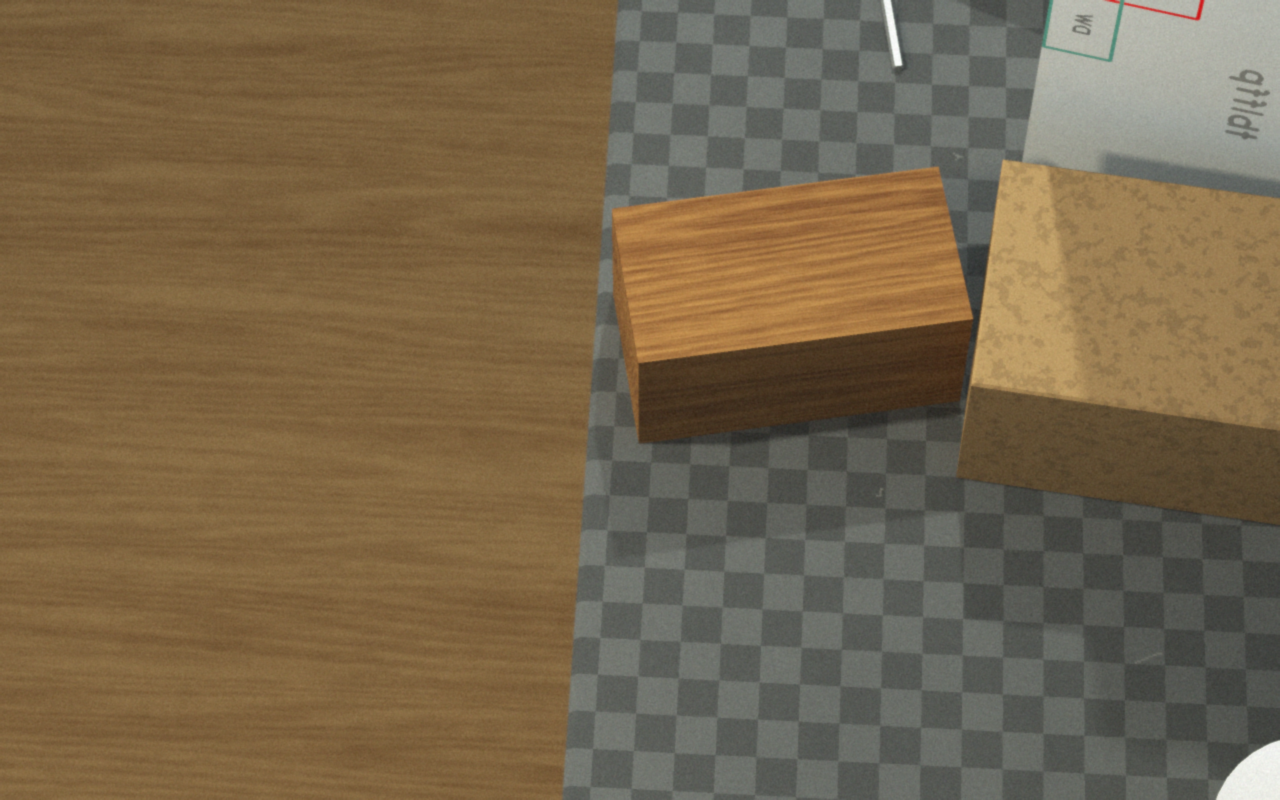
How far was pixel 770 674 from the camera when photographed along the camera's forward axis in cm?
101.5

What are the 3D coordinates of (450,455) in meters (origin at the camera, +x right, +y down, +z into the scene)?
(-0.111, 0.033, 2.083)

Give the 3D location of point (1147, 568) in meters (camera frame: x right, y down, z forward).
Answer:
(0.148, 0.049, 1.031)

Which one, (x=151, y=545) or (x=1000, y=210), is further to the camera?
(x=151, y=545)

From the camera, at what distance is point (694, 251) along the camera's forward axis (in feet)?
3.369

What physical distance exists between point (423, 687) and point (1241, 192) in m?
1.021

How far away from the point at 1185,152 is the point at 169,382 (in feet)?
3.760

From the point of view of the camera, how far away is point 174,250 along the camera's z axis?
2151 mm

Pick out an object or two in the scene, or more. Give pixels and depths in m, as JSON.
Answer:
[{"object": "block", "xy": [790, 304], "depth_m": 1.018}]

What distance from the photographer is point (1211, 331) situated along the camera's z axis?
1.004 meters

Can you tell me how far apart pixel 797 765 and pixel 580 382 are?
3.654 ft

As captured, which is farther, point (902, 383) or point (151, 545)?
point (151, 545)

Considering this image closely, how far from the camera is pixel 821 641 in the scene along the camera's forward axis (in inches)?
40.16

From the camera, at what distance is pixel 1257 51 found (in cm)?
100.0

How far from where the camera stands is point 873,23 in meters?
1.125

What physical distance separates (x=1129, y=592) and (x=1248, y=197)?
12.0 cm

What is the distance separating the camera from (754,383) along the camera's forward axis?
40.54 inches
